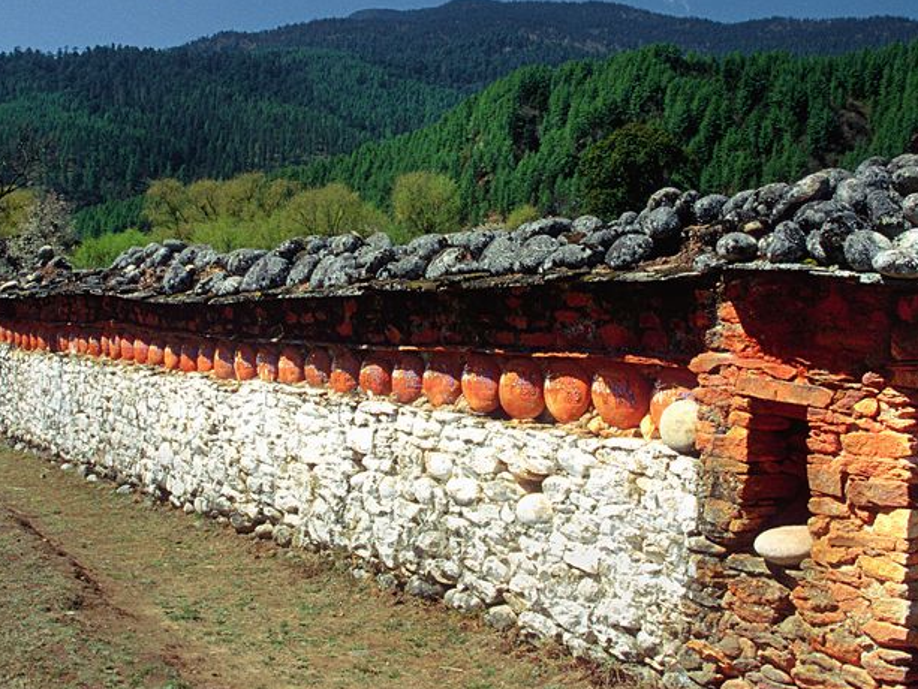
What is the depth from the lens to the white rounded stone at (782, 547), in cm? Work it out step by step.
Edge pixels: (752, 546), (812, 546)
Actual span parallel to the image plane ≈ 27.5 cm
Span in pixels = 812 - 752 = 60 px
Focal length ≈ 980 px
Depth = focal length × actual span / span in pixels = 980 × 27.5 / 60 = 449.2 cm
